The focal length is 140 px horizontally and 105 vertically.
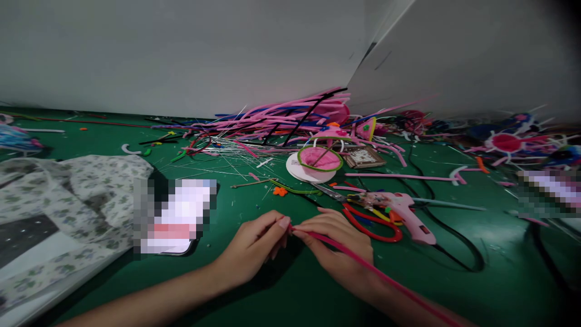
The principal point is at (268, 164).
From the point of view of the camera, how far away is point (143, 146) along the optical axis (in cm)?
37.2

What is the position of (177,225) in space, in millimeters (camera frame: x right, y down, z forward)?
(-149, 134, 232)

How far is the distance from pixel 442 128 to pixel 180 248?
95.3cm

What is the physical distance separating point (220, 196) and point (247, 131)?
0.868ft

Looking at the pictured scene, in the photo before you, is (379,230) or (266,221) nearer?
(266,221)

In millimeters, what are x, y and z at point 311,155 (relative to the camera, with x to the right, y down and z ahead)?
(106, -28, 348)

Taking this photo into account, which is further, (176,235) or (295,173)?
(295,173)

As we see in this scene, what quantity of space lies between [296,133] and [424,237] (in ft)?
1.32

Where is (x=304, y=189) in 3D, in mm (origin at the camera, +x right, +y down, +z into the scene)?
(78, 70, 303)

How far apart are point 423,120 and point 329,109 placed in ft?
1.29

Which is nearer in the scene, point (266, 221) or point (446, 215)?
point (266, 221)

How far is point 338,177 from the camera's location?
0.34 metres

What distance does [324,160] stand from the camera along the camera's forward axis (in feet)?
1.10

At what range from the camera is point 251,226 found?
0.595ft

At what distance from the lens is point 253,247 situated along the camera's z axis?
0.523 ft

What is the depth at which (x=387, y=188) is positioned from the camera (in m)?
0.33

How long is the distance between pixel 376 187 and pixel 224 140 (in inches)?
16.35

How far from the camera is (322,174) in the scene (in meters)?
0.32

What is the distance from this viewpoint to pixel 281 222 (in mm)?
186

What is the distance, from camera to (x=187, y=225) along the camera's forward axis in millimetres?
238

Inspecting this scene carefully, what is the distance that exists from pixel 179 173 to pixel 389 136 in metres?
0.69

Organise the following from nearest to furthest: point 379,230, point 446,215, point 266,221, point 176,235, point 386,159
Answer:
point 266,221
point 176,235
point 379,230
point 446,215
point 386,159

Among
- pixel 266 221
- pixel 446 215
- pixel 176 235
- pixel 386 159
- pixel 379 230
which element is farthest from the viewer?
pixel 386 159
